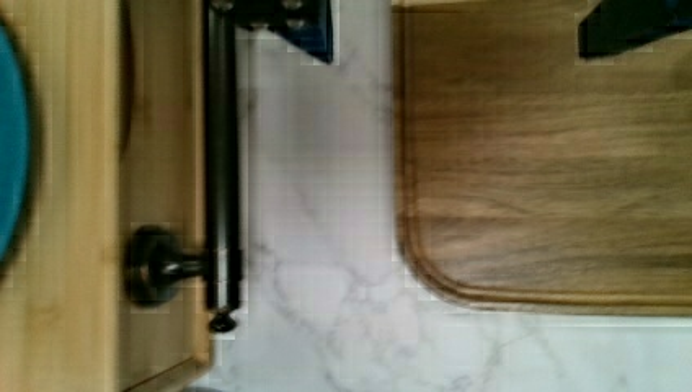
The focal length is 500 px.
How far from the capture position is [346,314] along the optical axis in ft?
1.235

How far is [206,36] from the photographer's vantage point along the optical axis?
12.52 inches

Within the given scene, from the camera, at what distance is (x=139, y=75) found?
31.2 cm

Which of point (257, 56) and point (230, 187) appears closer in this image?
point (230, 187)

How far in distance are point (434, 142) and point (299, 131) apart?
0.107m

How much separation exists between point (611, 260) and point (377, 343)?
17.1cm

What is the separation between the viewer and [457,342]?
1.189 ft

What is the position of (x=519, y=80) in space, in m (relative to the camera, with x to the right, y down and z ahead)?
(0.118, -0.078, 0.358)

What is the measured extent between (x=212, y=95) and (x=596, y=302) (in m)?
0.285

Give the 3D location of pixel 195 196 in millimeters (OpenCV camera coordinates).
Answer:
(-117, 5, 373)

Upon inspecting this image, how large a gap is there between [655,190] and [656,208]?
0.012m

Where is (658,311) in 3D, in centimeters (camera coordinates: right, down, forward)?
(20.3, 8.0, 33.6)

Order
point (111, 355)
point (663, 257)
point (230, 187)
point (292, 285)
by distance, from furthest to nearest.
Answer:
point (292, 285) > point (663, 257) > point (230, 187) > point (111, 355)

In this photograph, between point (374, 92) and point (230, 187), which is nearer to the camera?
point (230, 187)

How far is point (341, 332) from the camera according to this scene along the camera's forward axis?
1.233 ft

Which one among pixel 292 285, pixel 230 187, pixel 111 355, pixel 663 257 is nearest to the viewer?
pixel 111 355

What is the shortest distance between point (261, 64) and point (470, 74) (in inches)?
6.47

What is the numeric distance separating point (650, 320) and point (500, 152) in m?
0.152

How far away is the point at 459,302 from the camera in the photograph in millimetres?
352

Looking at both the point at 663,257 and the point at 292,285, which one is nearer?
the point at 663,257

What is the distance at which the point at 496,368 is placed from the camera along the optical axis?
357 millimetres

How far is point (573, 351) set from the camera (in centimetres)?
35.0

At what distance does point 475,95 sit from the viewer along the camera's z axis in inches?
14.28
